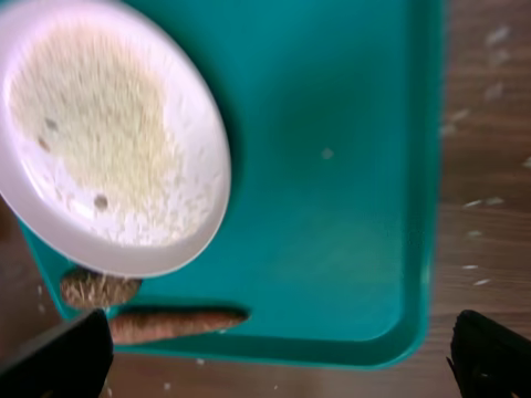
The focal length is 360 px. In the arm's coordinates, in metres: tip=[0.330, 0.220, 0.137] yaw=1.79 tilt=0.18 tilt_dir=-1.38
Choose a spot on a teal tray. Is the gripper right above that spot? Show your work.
Teal tray: pixel (321, 66)
Spot straight below the gripper: (322, 159)
Error right in the image ≈ -0.003 m
Error up in the image ≈ 0.055 m
Image right, in the arm's axes = (cos(yaw), sin(yaw)) = (cos(1.79), sin(1.79)) = (-0.217, 0.976)
Image up, in the arm's axes = (-sin(yaw), cos(yaw)) = (-0.976, -0.217)
Move = error right * image right + error up * image up = -0.003 * (-0.217, 0.976) + 0.055 * (-0.976, -0.217) = (-0.053, -0.015) m
Goal = tip + move = (0.330, 0.220) + (-0.053, -0.015) = (0.277, 0.205) m
Distance to move = sqrt((-0.053)^2 + (-0.015)^2) = 0.055 m
Lined up (within 0.02 m)? 0.055 >= 0.02, so no
